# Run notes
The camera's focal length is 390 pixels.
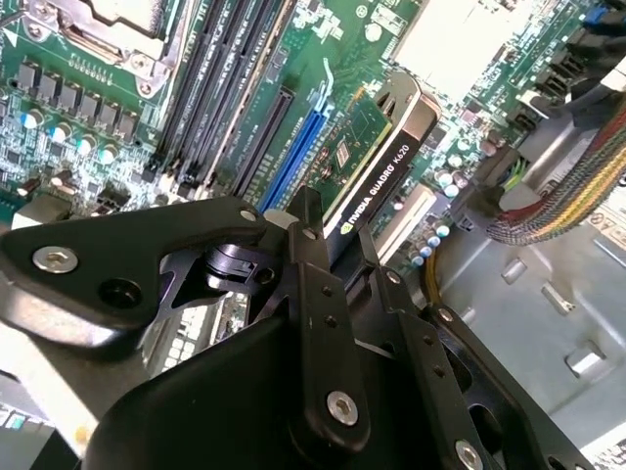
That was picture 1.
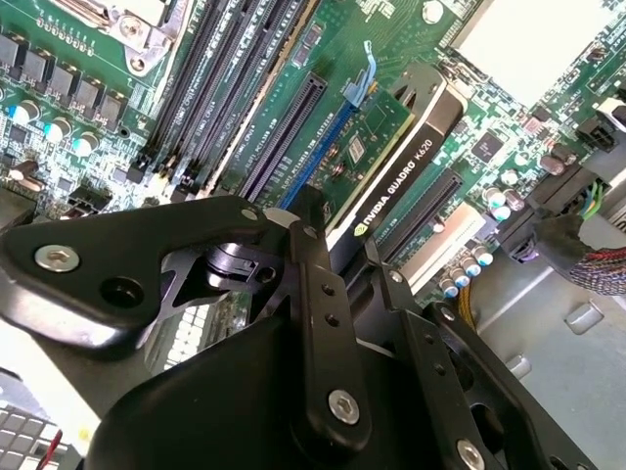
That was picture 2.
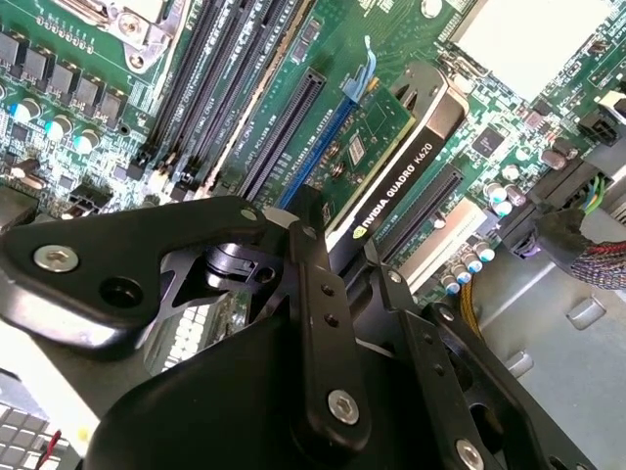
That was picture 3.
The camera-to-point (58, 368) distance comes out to 2.3 in.
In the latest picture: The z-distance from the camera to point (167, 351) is 7.0 in.
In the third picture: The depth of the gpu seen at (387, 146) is 4.6 in.
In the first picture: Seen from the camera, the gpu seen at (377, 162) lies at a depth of 4.9 in.
